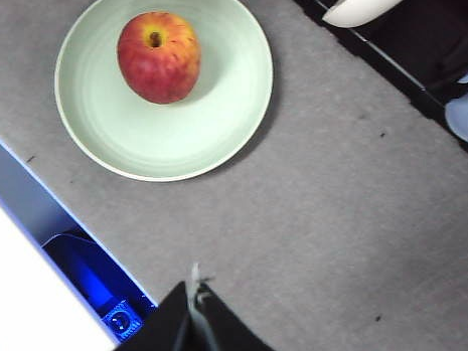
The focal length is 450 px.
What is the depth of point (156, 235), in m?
0.417
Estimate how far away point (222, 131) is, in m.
0.425
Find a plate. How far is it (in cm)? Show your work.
Position in the image: (143, 141)
Endpoints: (55, 78), (272, 78)
Apparent size = 272 - 55 = 217 px
Actual size: about 19.8 cm
Depth = focal length * actual size / apparent size = 450 * 19.8 / 217 = 41.1 cm
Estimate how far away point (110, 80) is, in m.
0.439
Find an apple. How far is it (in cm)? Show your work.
Position in the image: (159, 50)
Endpoints: (118, 57), (199, 57)
Apparent size = 199 - 118 = 81 px
Actual size: about 6.8 cm
Depth = focal length * actual size / apparent size = 450 * 6.8 / 81 = 37.8 cm
